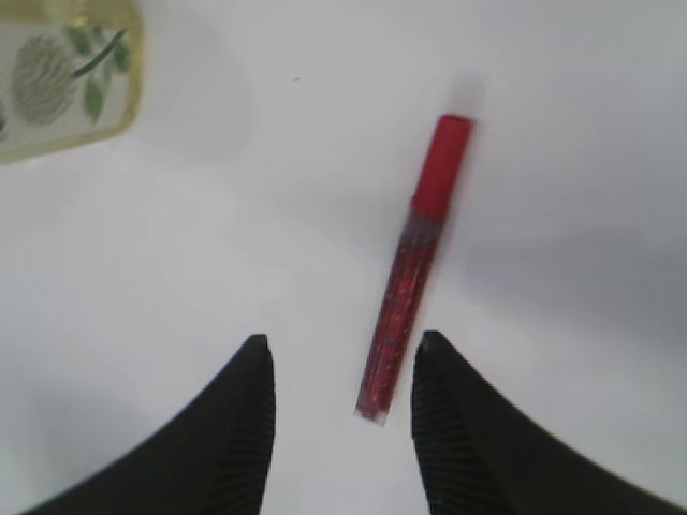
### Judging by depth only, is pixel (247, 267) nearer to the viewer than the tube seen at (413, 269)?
No

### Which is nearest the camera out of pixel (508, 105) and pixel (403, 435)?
Pixel (508, 105)

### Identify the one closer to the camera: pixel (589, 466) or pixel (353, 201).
Pixel (589, 466)

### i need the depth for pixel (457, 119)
171 mm

